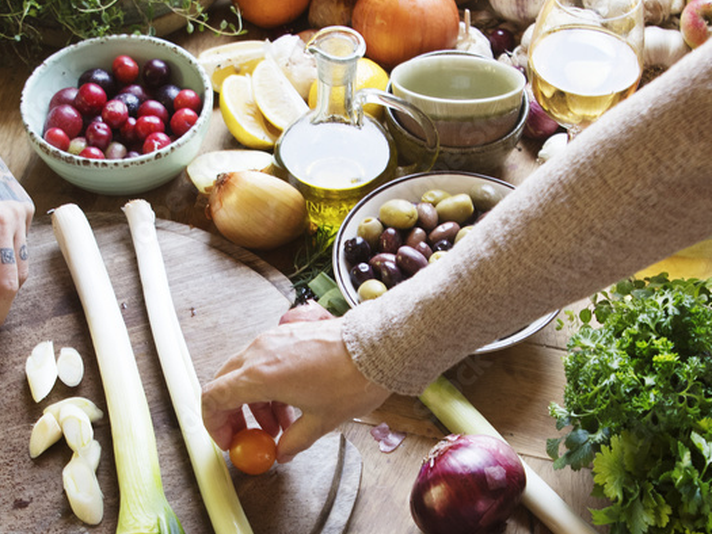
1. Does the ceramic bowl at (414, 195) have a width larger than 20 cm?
no
